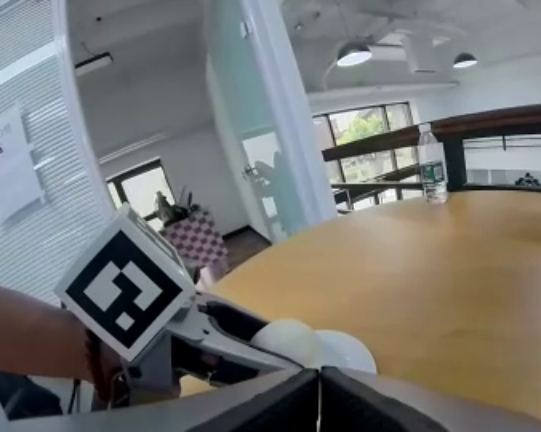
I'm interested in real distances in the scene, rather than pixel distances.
the spot at (196, 405)–the spot at (116, 244) distance - 0.10 m.
est. distance the spot at (436, 112) to the spot at (176, 88) - 6.19 m.
depth at the spot at (196, 405) - 0.07 m.
the spot at (176, 88) observed depth - 3.68 m.
far object the spot at (116, 244) vs the spot at (437, 106) - The spot at (437, 106).
lens-to-spot at (511, 269) distance - 0.23 m.
